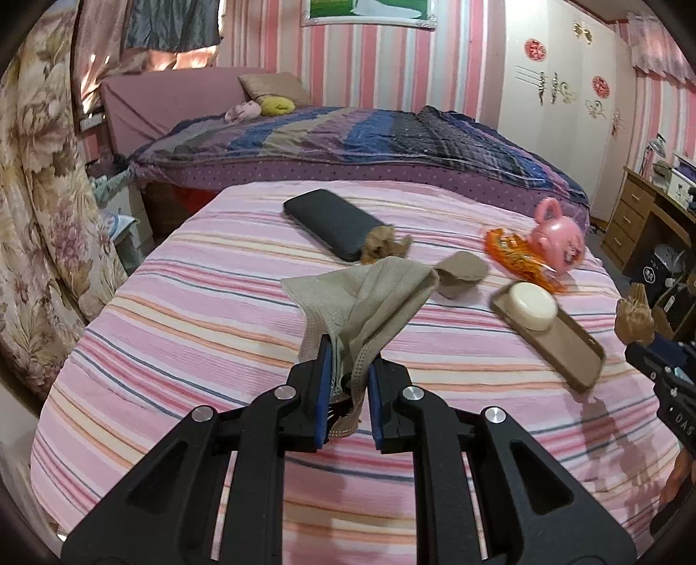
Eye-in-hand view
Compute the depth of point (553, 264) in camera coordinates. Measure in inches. 10.5
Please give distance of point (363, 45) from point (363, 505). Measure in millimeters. 3006
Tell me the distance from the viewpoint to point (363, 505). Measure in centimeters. 11.5
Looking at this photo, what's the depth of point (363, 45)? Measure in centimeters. 191.5
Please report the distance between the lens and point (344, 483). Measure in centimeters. 12.6
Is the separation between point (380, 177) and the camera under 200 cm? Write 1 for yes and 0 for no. 1
